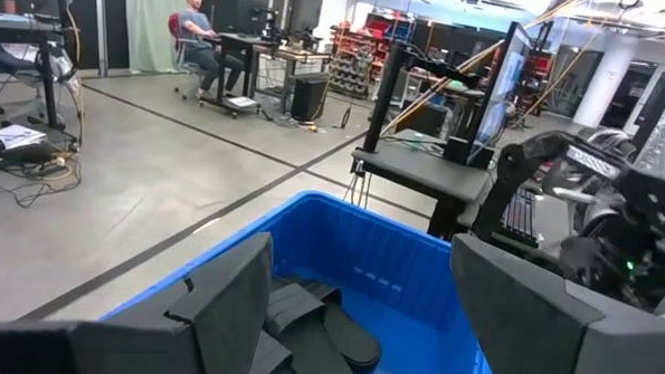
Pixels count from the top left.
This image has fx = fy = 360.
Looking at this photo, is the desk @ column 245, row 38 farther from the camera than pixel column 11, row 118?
Yes
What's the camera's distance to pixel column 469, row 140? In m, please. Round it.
1.3
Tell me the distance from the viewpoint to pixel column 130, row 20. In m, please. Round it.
4.8
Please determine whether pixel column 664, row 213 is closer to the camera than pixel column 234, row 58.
Yes
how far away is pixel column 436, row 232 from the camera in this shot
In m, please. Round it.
1.2
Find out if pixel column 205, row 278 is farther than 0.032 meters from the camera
Yes
